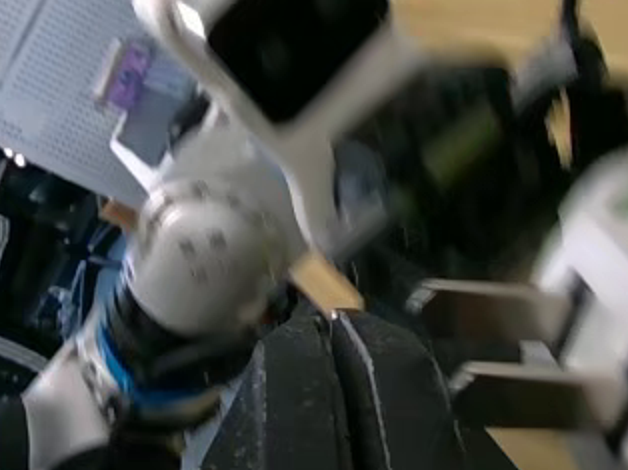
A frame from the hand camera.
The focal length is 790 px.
<question>From the camera, how far is the spot at [217, 209]? A rough figure will do.</question>
<answer>approx. 0.28 meters</answer>
<question>Next: the spot at [559, 385] or the spot at [365, 181], which is closer to the camera?</question>
<answer>the spot at [559, 385]</answer>
<question>Which is the closer of the two, the spot at [317, 357] or the spot at [119, 329]?</question>
<answer>the spot at [317, 357]</answer>
<question>the depth at the spot at [595, 57]? A rough figure will do.</question>
<answer>approx. 0.17 meters</answer>
